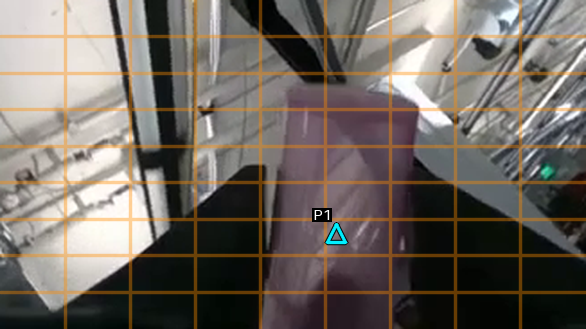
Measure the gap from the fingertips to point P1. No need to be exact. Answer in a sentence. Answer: Point P1 is located 14 mm from the end effector's fingertips.
